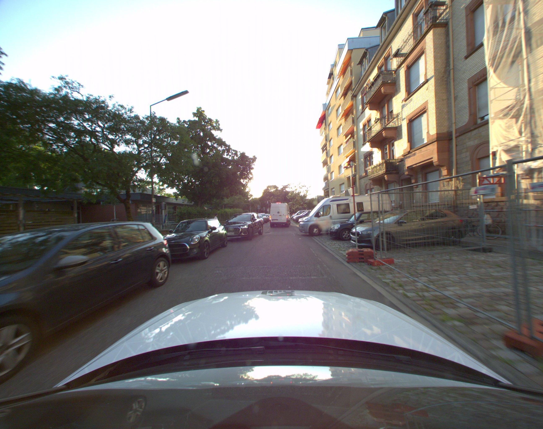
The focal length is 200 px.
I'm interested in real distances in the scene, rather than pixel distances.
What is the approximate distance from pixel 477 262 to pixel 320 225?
851 cm

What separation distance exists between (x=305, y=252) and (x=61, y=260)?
251 inches

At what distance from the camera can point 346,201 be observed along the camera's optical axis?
514 inches

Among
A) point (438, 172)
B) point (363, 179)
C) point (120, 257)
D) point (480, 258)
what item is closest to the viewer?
point (120, 257)

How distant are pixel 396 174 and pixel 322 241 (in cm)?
936

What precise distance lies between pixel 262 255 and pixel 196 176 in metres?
15.0

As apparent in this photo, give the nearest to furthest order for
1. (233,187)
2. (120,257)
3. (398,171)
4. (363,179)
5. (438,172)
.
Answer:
(120,257)
(438,172)
(398,171)
(363,179)
(233,187)

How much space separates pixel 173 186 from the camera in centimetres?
2120

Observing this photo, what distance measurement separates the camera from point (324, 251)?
7.55 metres

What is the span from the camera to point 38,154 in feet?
25.8

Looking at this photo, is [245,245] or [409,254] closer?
[409,254]

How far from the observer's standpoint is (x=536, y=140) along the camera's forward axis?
7066 millimetres

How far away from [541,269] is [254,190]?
2986 inches

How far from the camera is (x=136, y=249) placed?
12.4 ft

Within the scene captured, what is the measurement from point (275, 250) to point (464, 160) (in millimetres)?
10142

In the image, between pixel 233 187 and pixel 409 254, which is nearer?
pixel 409 254

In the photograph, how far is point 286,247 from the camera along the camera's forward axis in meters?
8.63

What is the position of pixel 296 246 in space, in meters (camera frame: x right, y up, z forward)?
(0.91, -1.43, 8.90)

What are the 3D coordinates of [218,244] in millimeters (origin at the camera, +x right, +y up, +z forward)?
(-2420, -1312, 8651)

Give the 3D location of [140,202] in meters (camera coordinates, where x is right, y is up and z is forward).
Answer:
(-14.49, 1.13, 21.87)

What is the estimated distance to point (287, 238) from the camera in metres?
11.6

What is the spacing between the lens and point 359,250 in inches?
241

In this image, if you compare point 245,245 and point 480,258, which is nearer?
point 480,258
